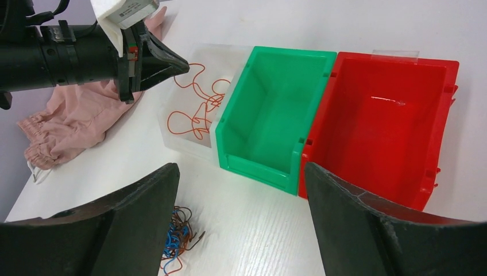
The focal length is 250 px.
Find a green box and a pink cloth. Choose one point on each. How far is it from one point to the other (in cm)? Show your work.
Green box: pixel (266, 121), depth ≈ 39.8 cm
Pink cloth: pixel (65, 129), depth ≈ 53.9 cm
Difference in the image plane ≈ 42.6 cm
Depth difference = 53.9 - 39.8 = 14.1 cm
Total distance = √(difference in the image plane² + depth difference²) = √(42.6² + 14.1²) = 44.9 cm
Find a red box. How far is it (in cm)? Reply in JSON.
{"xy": [376, 135], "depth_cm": 32.4}
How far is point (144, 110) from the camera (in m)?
0.53
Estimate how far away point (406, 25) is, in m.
0.37
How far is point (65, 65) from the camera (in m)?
0.23
